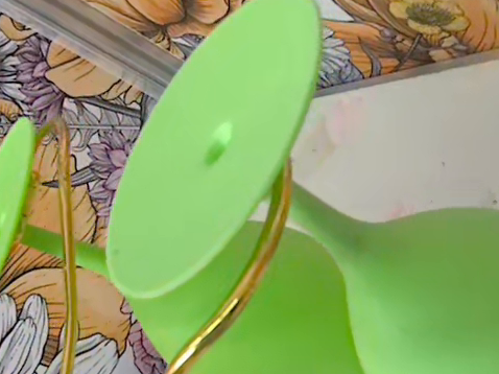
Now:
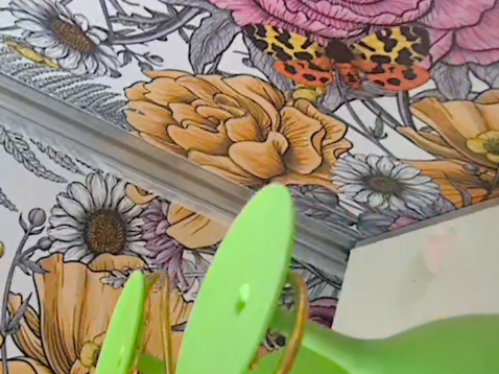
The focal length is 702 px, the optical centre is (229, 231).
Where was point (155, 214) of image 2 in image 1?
[32, 54]
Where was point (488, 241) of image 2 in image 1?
[395, 115]
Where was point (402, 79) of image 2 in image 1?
out of view
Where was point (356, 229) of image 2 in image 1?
hidden
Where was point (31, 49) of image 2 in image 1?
out of view
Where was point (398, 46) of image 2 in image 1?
out of view
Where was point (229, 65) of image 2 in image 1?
out of view
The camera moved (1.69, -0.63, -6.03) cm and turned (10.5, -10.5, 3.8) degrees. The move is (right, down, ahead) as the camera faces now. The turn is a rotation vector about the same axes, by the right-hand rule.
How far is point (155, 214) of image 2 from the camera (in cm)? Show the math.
Same point in image 1: (32, 54)
Lens distortion: small, but non-square pixels can throw off triangulation
Depth by eye ≈ 88.9 cm
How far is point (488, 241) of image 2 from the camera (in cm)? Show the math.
Same point in image 1: (395, 115)
Lens distortion: small, but non-square pixels can throw off triangulation
Depth by eye ≈ 66.1 cm
